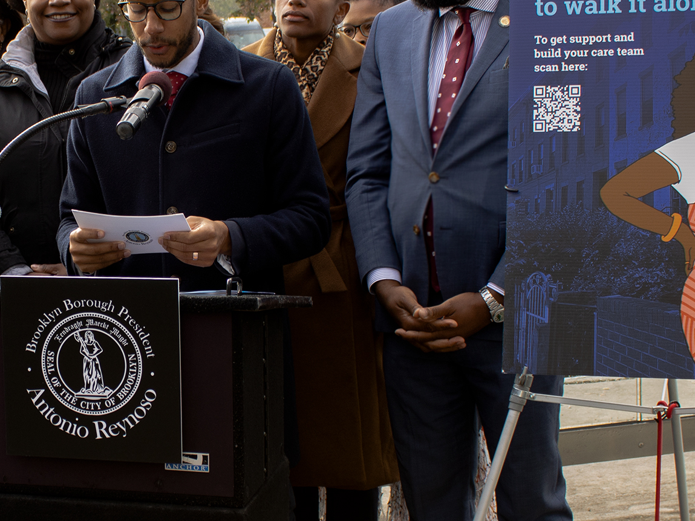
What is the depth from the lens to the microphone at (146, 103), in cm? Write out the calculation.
Edge pixels: (167, 75), (116, 131)
Physical size across the view ≈ 15.1 cm
Size in pixels = √((167 - 116)² + (131 - 75)²) = 76 px
Focal length ≈ 890 px
Distance from the camera = focal length × physical size / size in pixels = 890 × 15.1 / 76 = 176.8 cm
